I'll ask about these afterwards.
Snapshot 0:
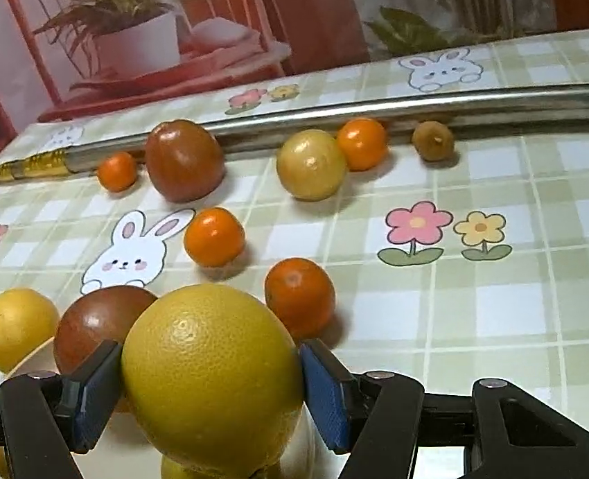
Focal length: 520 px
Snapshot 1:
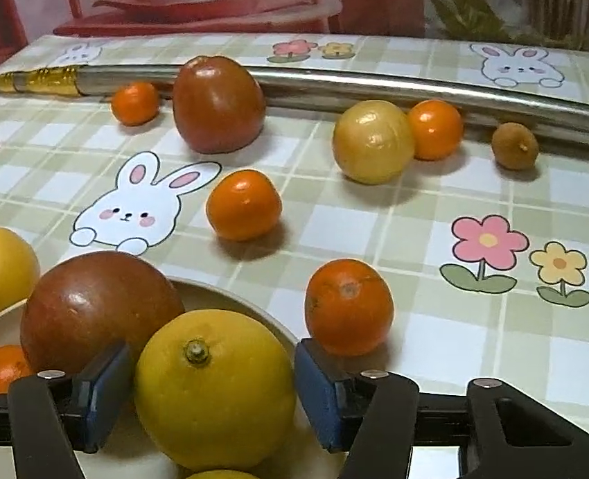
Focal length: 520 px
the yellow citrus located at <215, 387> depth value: 11.7 centimeters.
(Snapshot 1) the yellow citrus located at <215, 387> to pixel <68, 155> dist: 30.0 centimeters.
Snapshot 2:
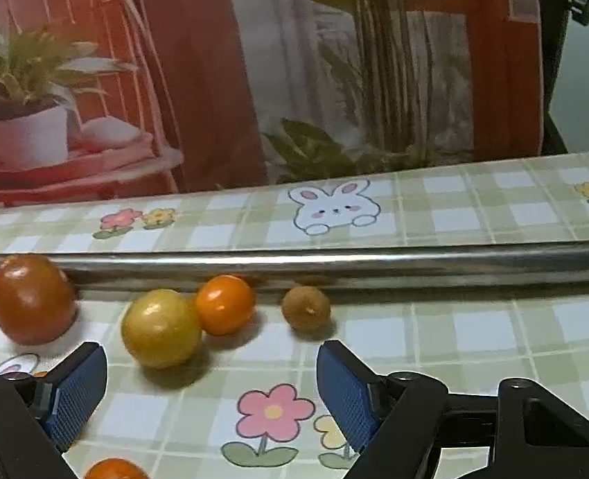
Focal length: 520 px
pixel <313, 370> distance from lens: 28.0 centimeters.
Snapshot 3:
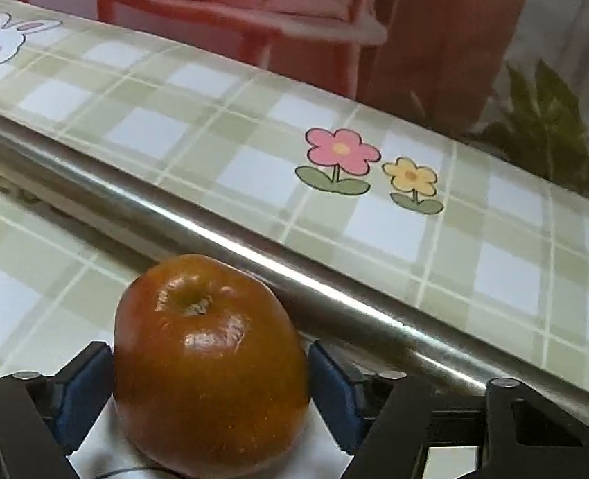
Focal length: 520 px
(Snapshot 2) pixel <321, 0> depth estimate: 56.0 centimeters.
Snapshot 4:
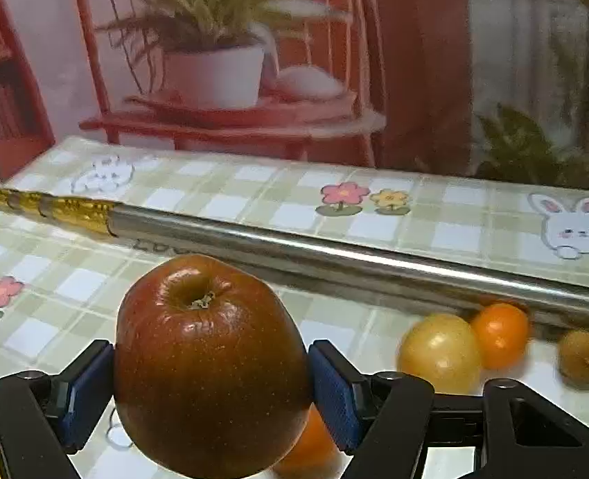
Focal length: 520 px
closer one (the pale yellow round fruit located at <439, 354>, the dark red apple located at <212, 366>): The dark red apple.
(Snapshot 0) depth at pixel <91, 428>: 9.7 centimeters.
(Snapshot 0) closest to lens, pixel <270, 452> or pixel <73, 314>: Pixel <270, 452>.
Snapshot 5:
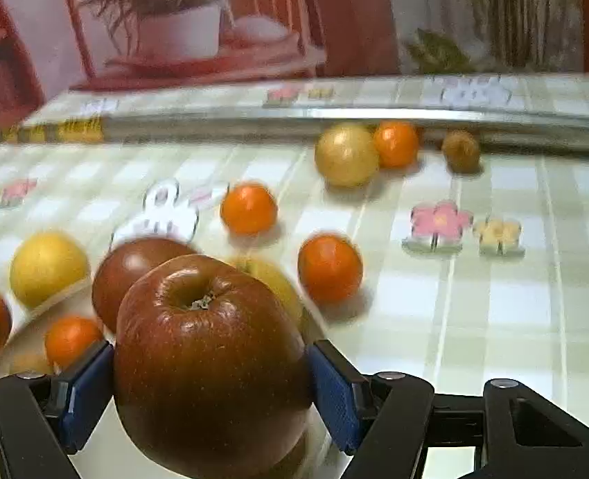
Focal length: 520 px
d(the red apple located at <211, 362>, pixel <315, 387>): 2.9 centimeters.
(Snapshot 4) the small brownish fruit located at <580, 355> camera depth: 24.5 centimeters.
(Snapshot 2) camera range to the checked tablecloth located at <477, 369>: 26.0 centimeters.
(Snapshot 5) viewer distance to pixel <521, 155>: 36.7 centimeters.
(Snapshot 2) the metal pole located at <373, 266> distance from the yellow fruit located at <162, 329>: 13.0 centimeters.
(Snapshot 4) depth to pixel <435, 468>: 22.9 centimeters.
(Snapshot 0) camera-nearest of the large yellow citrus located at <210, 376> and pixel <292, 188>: The large yellow citrus located at <210, 376>.
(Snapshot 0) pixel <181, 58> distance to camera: 73.0 centimeters.
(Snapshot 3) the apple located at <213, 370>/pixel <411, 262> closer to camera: The apple located at <213, 370>.
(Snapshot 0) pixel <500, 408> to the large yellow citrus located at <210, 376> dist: 6.3 centimeters.
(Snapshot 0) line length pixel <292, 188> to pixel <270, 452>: 23.1 centimeters.
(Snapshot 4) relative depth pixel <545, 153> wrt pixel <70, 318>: 23.3 centimeters.
